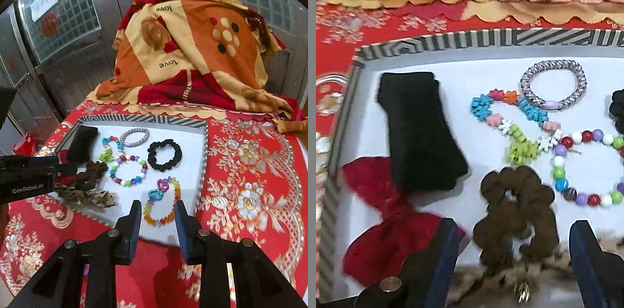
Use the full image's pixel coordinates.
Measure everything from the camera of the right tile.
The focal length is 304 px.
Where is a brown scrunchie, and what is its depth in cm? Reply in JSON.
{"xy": [517, 213], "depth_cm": 19.1}
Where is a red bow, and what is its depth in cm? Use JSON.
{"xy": [389, 213], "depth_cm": 19.3}
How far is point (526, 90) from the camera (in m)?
0.252
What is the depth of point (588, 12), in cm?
31.5
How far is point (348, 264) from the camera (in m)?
0.156
